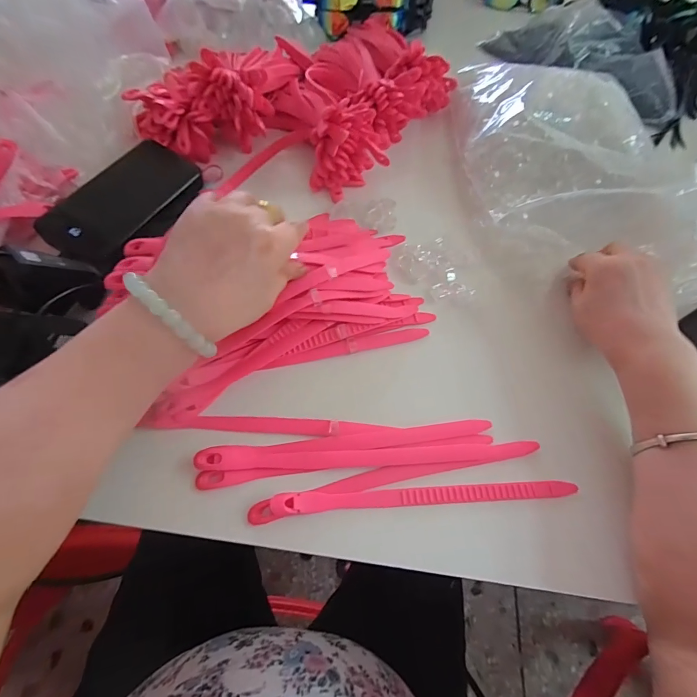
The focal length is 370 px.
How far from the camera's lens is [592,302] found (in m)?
0.310

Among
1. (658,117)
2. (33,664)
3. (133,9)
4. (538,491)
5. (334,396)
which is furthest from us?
(33,664)

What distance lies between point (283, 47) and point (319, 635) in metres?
0.728

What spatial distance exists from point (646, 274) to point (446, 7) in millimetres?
814

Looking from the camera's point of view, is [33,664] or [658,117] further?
[33,664]

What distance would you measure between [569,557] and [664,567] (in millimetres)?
53

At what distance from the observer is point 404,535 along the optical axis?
0.848 feet

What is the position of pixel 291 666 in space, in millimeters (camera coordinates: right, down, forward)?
(-42, 232, 270)

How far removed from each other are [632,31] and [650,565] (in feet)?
2.662

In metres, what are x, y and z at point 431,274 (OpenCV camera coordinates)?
(0.085, -0.075, 0.378)

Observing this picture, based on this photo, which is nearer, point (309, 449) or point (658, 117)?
point (309, 449)

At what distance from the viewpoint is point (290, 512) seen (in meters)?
0.255

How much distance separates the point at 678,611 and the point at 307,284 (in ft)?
1.064

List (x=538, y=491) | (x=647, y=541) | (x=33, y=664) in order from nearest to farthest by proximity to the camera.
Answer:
(x=647, y=541) < (x=538, y=491) < (x=33, y=664)

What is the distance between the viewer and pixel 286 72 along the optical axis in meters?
0.508

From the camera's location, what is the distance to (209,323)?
0.225 meters

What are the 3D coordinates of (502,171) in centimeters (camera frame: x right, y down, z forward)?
(17.8, -20.5, 42.7)

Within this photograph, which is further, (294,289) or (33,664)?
(33,664)

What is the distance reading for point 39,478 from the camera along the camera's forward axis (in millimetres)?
177

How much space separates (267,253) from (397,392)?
18.4 cm

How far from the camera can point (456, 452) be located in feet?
0.961

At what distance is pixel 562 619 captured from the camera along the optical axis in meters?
0.883

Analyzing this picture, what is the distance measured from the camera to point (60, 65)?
0.401m
